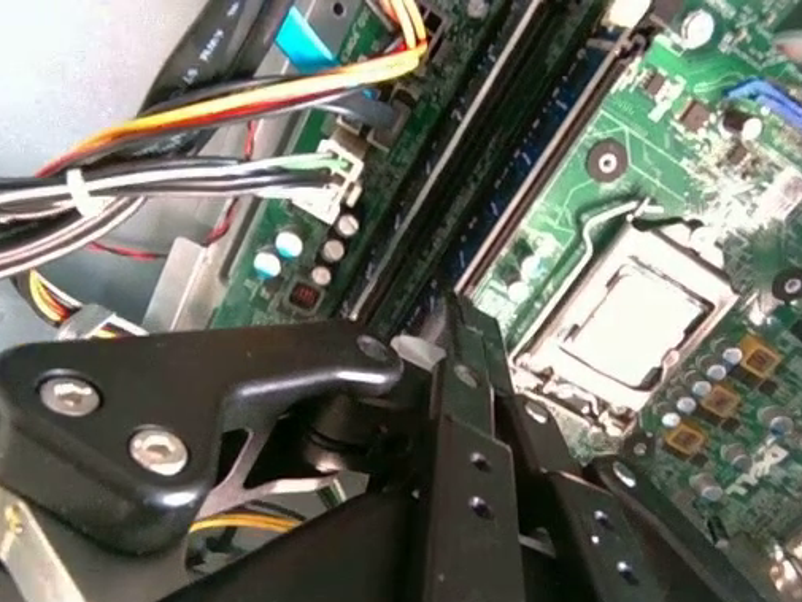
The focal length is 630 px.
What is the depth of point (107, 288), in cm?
21.4
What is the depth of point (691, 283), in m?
0.194
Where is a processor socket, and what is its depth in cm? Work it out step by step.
Pixel: (643, 305)
Edge pixels: (572, 384), (689, 249)
Size in pixels = √((689 - 572)² + (384 - 249)²) = 179 px
Physical size ≈ 5.5 cm
Depth = focal length × physical size / size in pixels = 630 × 5.5 / 179 = 19.4 cm
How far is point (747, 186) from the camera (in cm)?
18.2
